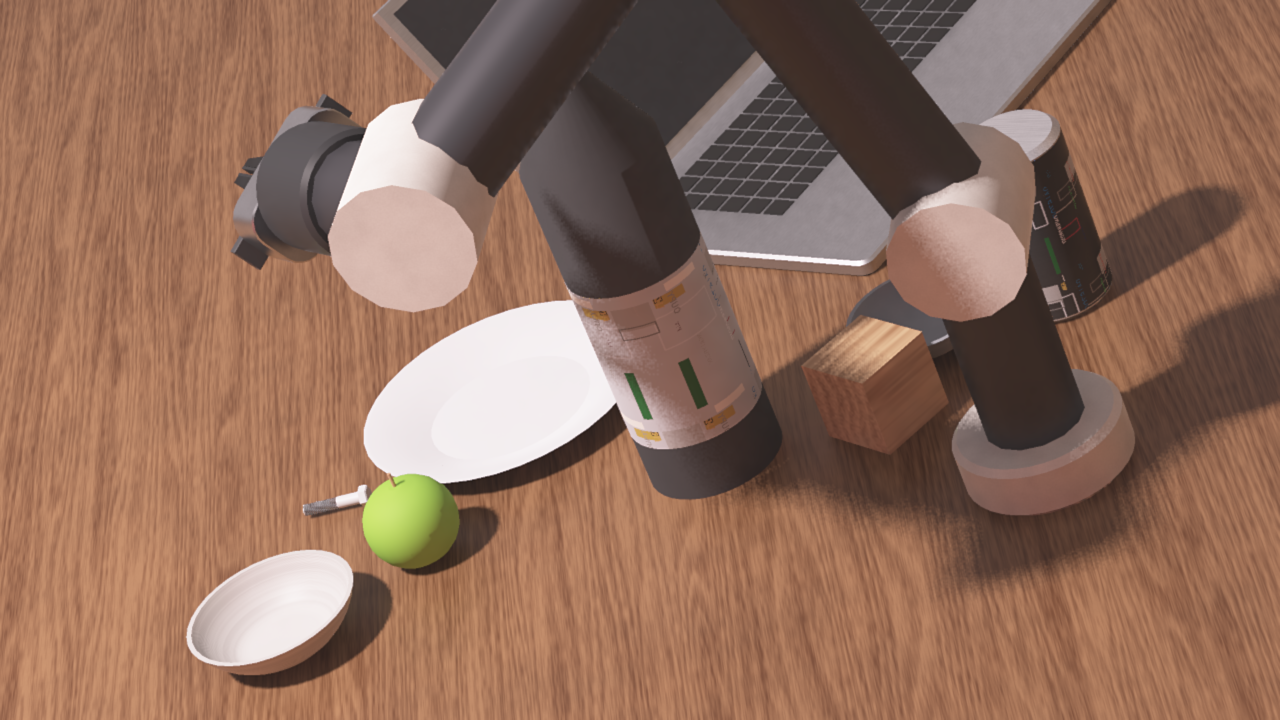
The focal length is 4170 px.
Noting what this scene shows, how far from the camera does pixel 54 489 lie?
2.86 metres

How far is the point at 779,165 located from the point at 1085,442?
0.50m

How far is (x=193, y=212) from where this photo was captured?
10.284ft

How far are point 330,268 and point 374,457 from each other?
0.31 m

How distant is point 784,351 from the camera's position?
8.791 feet

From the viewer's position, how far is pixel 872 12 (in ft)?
9.81

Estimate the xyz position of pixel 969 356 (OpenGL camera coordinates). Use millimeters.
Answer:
(190, 2, -2404)

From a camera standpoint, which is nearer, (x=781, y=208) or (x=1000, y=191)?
(x=1000, y=191)

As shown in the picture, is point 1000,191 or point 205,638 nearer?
point 1000,191

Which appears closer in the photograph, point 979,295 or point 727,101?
point 979,295

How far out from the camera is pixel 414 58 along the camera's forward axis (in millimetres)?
2843

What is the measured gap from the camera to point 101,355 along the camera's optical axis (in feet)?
9.84

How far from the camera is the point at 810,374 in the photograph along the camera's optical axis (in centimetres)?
255.1

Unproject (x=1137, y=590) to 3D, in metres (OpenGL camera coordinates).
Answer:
(0.280, -0.130, -2.341)

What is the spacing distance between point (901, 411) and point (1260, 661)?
36.2 centimetres

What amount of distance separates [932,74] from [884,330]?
382 millimetres

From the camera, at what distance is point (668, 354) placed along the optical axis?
2.52 metres
